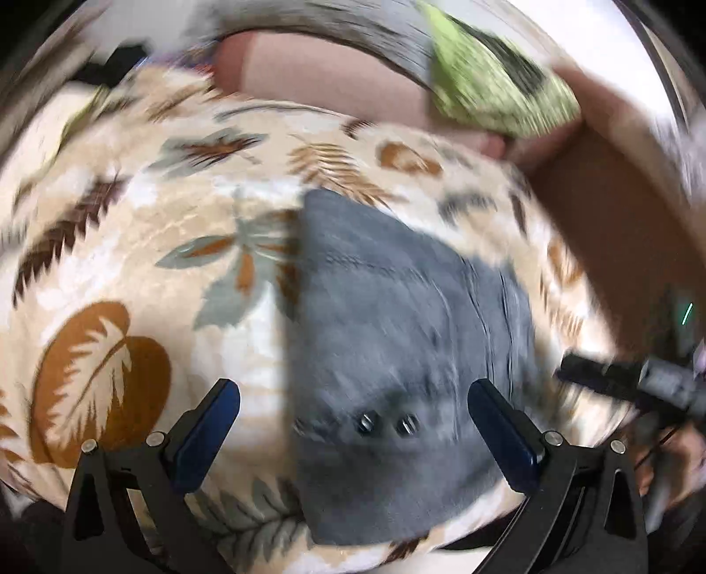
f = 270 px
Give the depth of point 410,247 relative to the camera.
7.6 in, roughly.
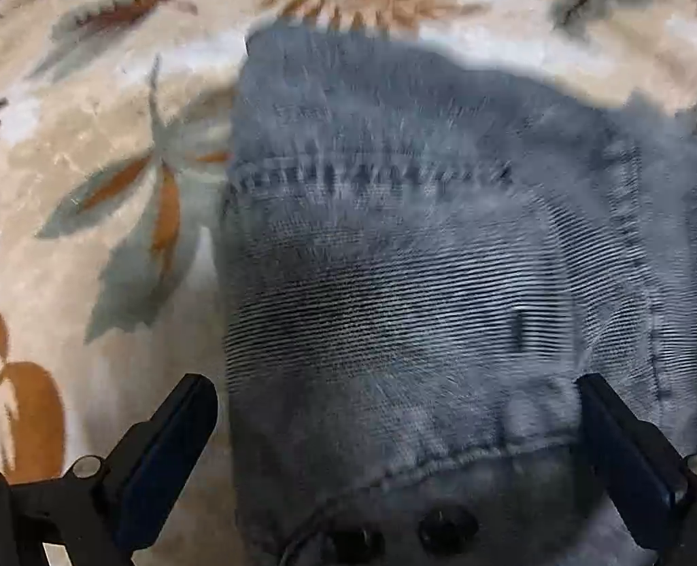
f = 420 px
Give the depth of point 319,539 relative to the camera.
3.6 in, roughly.
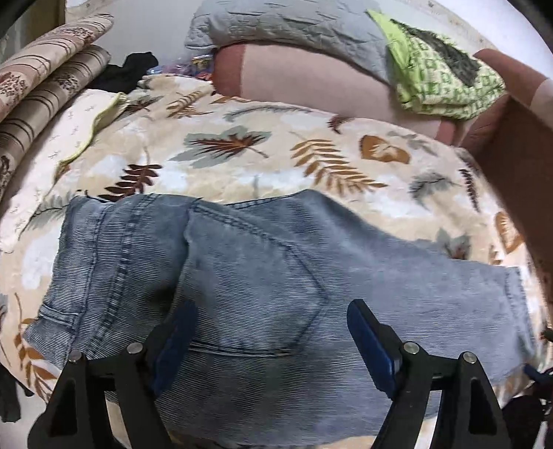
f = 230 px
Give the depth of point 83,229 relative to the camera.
5.7 in, roughly.
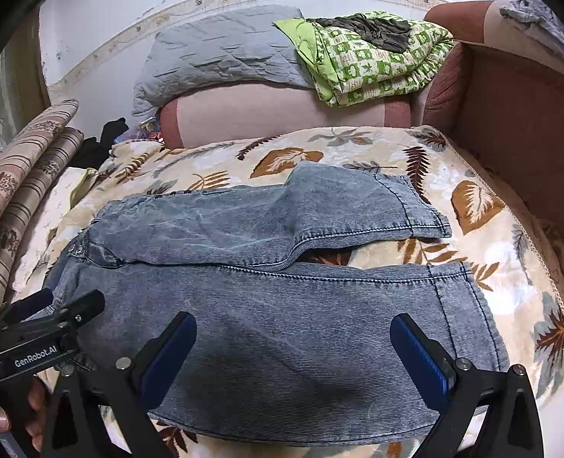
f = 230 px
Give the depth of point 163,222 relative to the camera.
12.1 in, roughly.
